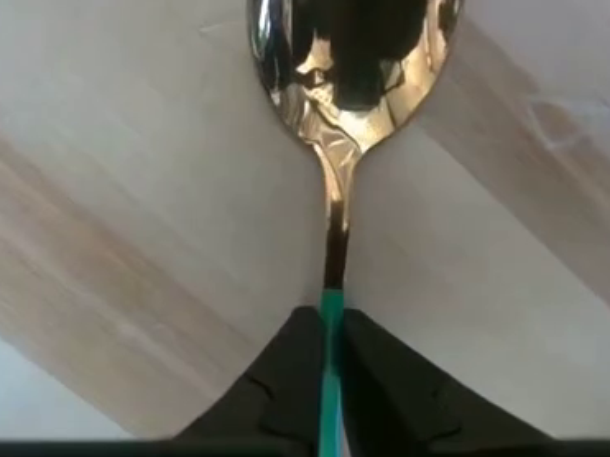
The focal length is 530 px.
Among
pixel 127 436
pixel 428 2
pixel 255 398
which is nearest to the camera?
pixel 255 398

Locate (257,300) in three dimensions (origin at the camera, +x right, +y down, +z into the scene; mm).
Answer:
(-10, 14, 105)

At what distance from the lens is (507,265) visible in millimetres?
103

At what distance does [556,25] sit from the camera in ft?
0.305

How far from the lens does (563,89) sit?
9.5 centimetres

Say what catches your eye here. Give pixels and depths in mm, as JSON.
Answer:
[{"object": "gold spoon bowl", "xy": [360, 15], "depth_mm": 91}]

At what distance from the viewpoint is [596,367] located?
108mm

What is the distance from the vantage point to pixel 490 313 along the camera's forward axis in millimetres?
106

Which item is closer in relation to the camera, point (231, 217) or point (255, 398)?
point (255, 398)

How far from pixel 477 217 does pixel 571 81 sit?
0.093ft

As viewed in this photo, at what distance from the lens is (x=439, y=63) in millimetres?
93

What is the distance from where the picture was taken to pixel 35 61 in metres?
0.094

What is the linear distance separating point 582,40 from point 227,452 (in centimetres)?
9.2

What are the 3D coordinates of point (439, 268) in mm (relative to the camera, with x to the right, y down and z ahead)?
(26, 8, 104)

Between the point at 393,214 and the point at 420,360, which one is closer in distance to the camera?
the point at 420,360

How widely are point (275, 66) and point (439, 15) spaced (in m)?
0.029

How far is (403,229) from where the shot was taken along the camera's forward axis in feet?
0.334

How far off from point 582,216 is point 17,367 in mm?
118
